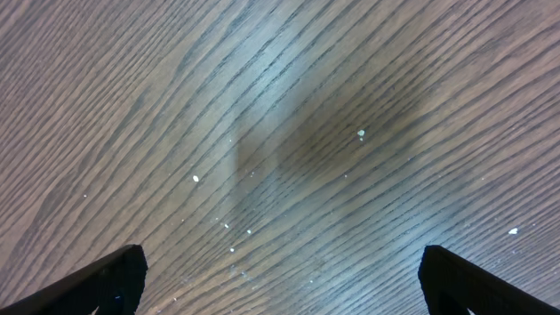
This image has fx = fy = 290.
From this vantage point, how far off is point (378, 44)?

Around 0.17 m.

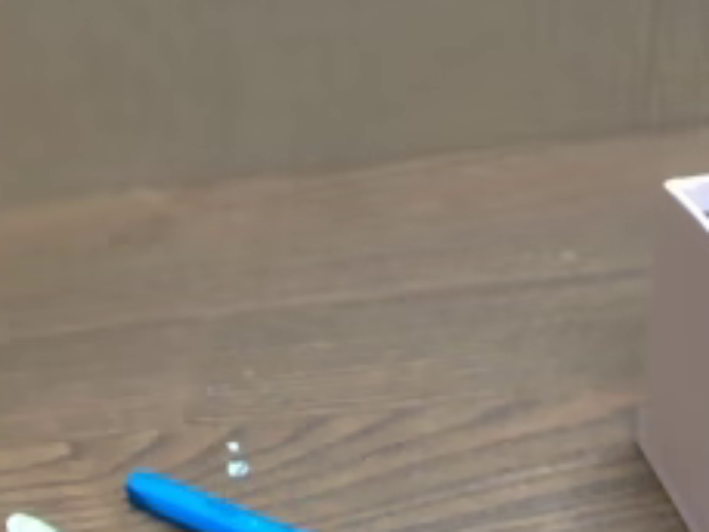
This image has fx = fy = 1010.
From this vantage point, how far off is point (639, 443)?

Around 0.38 m.

